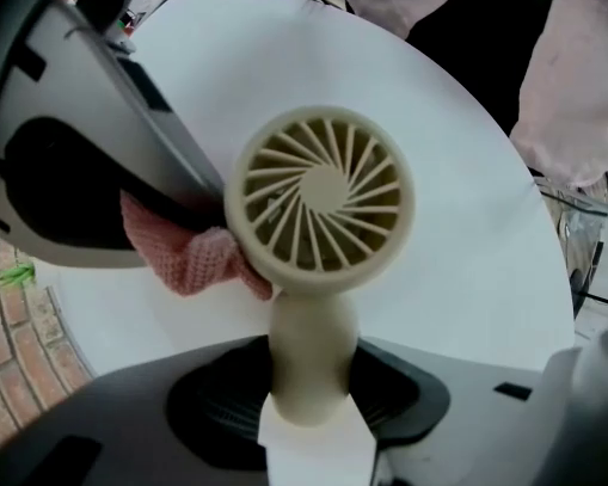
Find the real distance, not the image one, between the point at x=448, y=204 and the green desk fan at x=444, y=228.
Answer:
I can't answer that: there isn't a green desk fan in the photo.
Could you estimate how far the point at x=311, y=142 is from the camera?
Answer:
Approximately 2.5 inches.
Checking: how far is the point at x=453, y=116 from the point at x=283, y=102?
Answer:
Approximately 4.5 inches.
